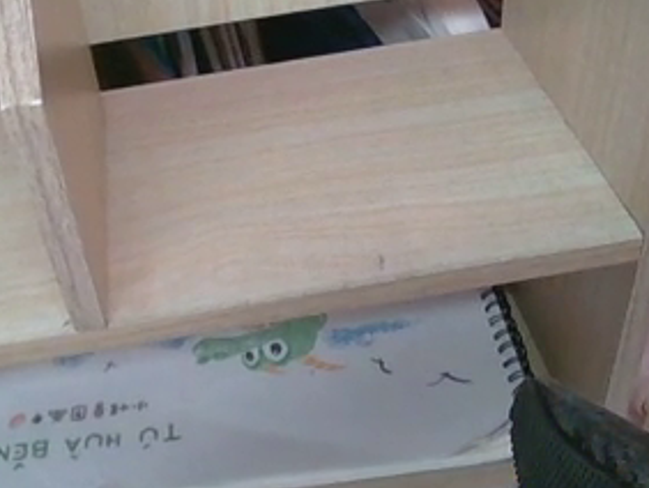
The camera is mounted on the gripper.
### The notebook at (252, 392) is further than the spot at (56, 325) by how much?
Around 0.115m deeper.

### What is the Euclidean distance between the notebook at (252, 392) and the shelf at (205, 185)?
The distance is about 0.111m.

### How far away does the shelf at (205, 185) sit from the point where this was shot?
Roughly 0.345m.

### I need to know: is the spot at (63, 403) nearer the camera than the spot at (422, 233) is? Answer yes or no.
No

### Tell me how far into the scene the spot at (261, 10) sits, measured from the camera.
Somewhere near 0.379m.

